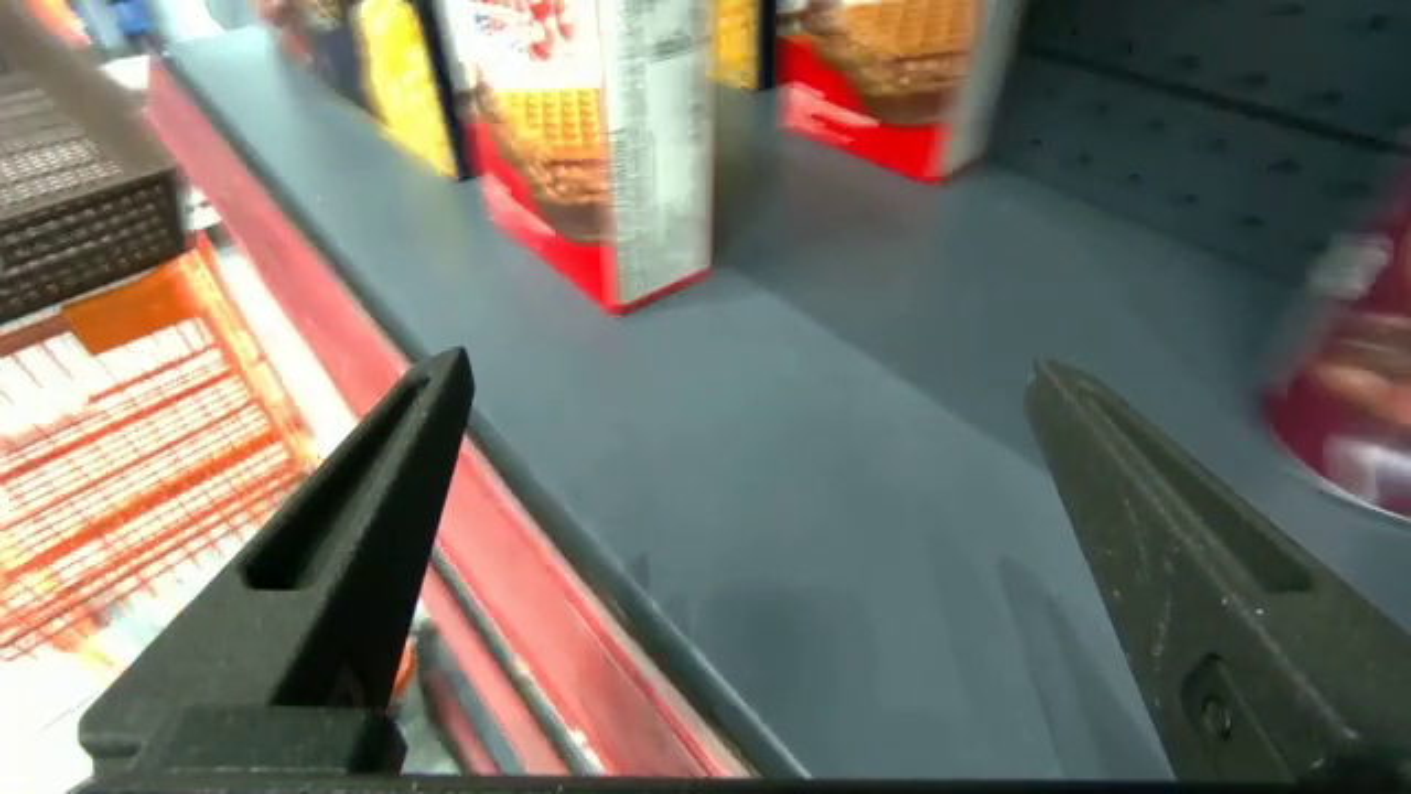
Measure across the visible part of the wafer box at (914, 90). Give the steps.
Real size ≈ 10.7 cm
Edges: (781, 90), (999, 90)
Size in pixels = 999 − 781 = 218 px
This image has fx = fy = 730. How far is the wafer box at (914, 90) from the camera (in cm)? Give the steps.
Depth = focal length × real size / size in pixels = 730 × 10.7 / 218 = 35.8 cm
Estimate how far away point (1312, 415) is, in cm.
22.9
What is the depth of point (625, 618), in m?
0.191
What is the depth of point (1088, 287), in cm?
29.3
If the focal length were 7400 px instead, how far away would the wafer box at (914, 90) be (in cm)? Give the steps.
Depth = focal length × real size / size in pixels = 7400 × 10.7 / 218 = 363.2 cm
